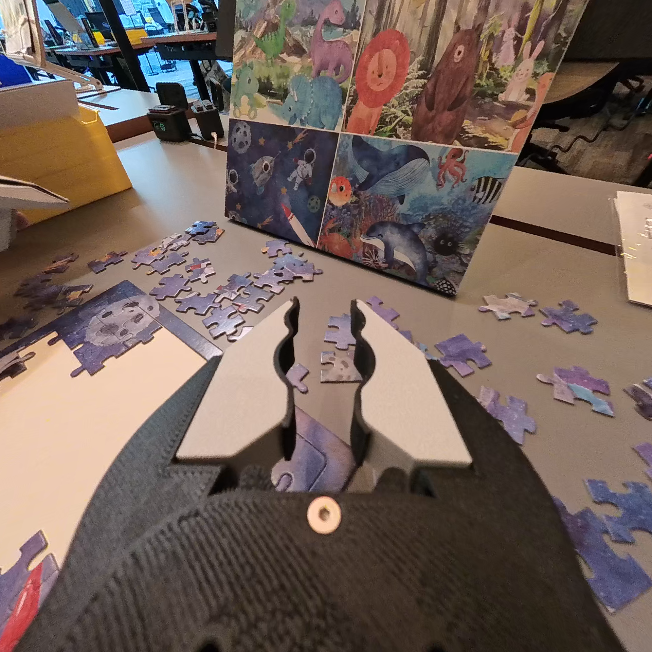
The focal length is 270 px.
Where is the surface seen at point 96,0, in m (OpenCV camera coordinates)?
(-3.279, -4.658, 3.911)

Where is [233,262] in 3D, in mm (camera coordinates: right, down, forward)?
(-104, -71, 307)

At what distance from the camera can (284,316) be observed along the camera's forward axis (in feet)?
0.381

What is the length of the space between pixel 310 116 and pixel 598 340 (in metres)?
0.318

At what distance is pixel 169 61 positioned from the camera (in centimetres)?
429.1

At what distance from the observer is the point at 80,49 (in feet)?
10.186

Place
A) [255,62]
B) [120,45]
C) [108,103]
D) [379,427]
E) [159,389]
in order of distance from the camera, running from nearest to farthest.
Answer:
[379,427] < [159,389] < [255,62] < [108,103] < [120,45]

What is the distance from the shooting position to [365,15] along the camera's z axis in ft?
0.730

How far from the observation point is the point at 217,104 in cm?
56.8

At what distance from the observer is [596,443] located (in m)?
0.164

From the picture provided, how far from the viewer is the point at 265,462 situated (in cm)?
7.0

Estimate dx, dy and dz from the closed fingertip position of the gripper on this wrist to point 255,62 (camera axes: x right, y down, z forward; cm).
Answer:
(-7.3, -25.8, 13.1)

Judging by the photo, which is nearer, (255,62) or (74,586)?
(74,586)

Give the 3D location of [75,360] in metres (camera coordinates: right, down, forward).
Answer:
(-0.212, 0.029, 0.231)

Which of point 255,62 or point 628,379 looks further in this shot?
point 255,62

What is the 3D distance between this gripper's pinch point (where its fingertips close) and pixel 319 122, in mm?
216

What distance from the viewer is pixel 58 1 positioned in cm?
295.3

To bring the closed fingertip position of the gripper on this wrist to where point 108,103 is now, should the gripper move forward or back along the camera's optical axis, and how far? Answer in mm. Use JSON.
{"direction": "forward", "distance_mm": 660}

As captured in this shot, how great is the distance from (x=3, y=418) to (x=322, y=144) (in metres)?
0.348

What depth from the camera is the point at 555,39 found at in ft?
0.565

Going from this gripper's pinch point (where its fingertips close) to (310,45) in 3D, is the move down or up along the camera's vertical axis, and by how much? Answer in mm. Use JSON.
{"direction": "up", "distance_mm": 243}

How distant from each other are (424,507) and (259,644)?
0.032m

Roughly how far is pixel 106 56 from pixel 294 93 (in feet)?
15.805

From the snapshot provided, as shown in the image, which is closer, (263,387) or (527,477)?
(527,477)

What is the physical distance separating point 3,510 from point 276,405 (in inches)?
8.50

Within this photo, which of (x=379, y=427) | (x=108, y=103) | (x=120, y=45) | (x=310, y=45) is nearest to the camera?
(x=379, y=427)

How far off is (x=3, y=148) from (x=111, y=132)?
0.401 m
